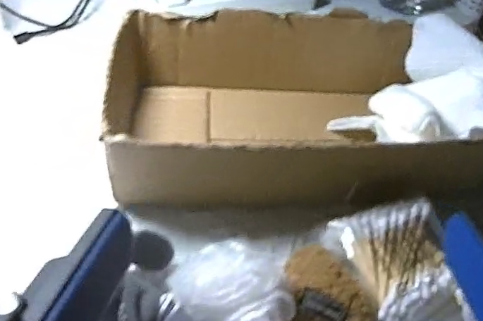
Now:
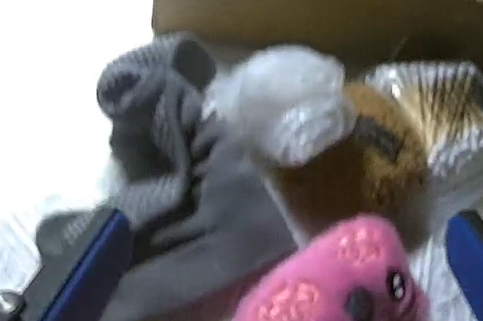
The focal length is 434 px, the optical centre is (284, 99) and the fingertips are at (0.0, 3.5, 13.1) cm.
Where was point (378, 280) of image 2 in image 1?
out of view
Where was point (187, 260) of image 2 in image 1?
out of view
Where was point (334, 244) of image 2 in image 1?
out of view
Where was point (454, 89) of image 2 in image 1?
[405, 238]
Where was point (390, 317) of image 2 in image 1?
out of view
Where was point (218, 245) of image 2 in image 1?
out of view
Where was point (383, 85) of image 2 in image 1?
[334, 241]
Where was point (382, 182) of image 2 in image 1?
out of view
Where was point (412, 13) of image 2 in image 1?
[361, 164]
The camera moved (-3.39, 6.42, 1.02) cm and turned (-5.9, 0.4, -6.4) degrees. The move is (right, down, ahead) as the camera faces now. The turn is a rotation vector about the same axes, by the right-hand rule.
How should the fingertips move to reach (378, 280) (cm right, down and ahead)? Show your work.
Match in image 1: out of view, so can't triangulate
Estimated depth ≈ 13.8 cm
Right of the camera ≈ 3.2 cm
Down from the camera ≈ 6.3 cm
From the fingertips = (right, down, depth) - fingertips = (3.2, 6.3, 13.8) - (0.0, 3.5, 13.1) = (3.2, 2.8, 0.7) cm
Between the fingers? no
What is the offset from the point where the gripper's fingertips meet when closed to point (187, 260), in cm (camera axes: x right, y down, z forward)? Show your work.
Match in image 1: out of view, so can't triangulate
Estimated depth ≈ 15.0 cm
Right of the camera ≈ -3.6 cm
Down from the camera ≈ 6.0 cm
From the fingertips = (right, down, depth) - fingertips = (-3.6, 6.0, 15.0) - (0.0, 3.5, 13.1) = (-3.6, 2.5, 1.9) cm
Between the fingers? no
